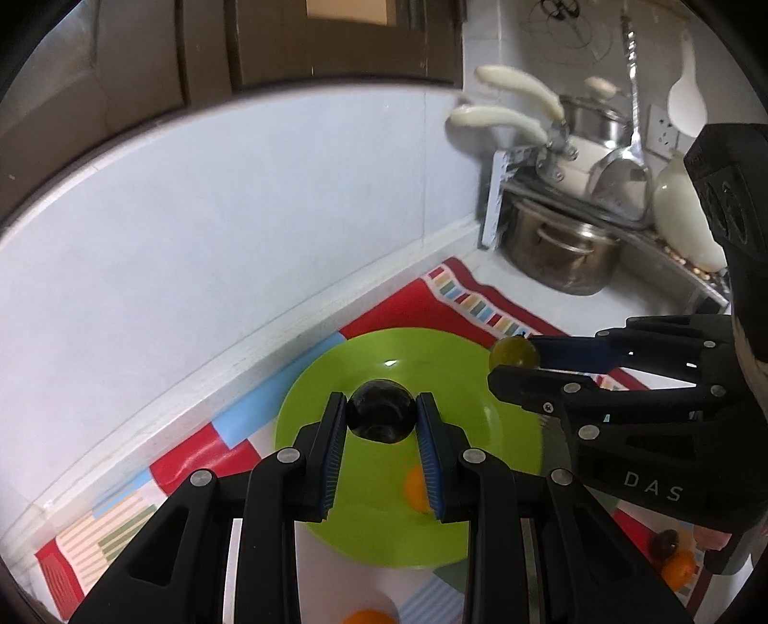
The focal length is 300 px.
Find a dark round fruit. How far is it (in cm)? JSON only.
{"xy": [379, 410], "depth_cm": 10.8}
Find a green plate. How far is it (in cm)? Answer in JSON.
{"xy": [372, 523], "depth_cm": 17.4}
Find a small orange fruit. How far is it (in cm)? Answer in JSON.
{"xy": [414, 490], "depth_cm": 17.5}
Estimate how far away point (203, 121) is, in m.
0.128
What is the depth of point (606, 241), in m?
0.284
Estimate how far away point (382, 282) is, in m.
0.321
